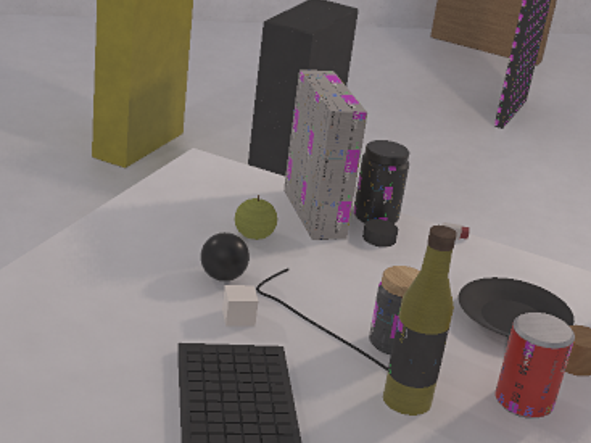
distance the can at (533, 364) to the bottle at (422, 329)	15cm
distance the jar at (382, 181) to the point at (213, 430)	60cm
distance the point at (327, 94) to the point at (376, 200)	19cm
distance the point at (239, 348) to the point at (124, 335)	14cm
